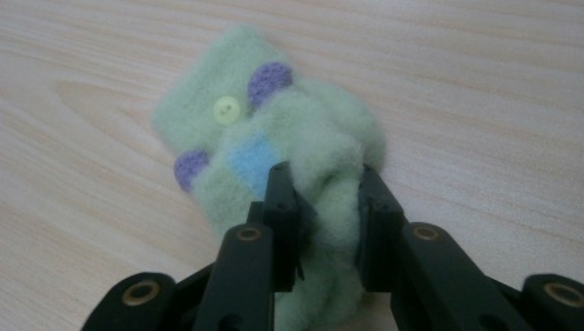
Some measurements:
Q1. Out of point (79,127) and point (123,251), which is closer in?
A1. Point (123,251)

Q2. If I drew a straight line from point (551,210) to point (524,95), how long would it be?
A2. 1.8 in

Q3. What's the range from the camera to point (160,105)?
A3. 5.6 in

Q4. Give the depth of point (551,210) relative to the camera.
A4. 4.2 in

